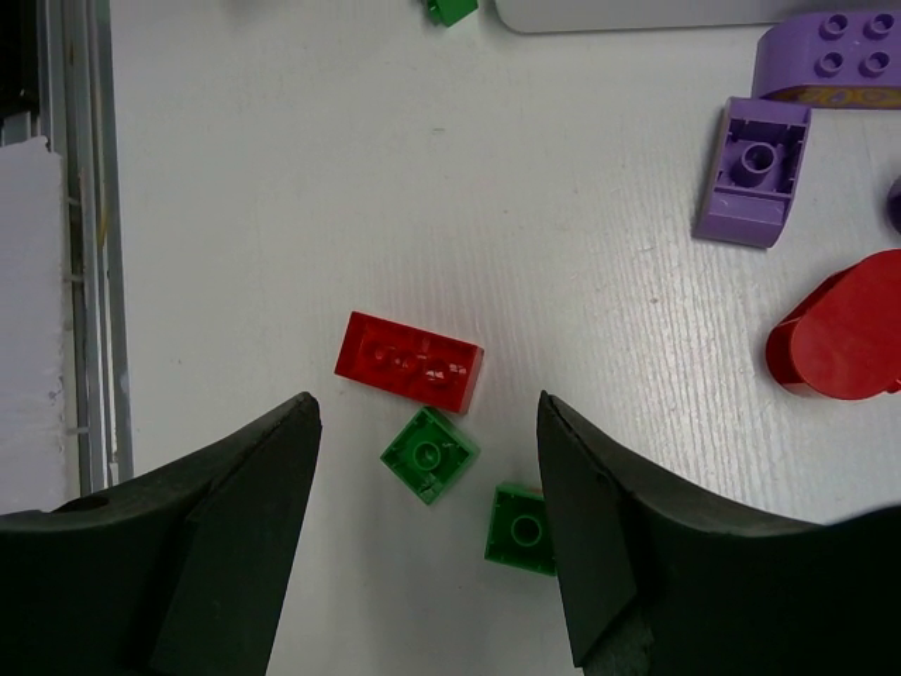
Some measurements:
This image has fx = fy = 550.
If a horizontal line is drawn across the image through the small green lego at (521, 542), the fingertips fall above it.
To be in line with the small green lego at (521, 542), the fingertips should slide 4 centimeters right.
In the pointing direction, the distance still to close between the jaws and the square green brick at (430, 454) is 4 centimeters.
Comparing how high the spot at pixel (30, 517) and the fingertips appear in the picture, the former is lower.
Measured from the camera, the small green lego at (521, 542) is 23 centimeters away.
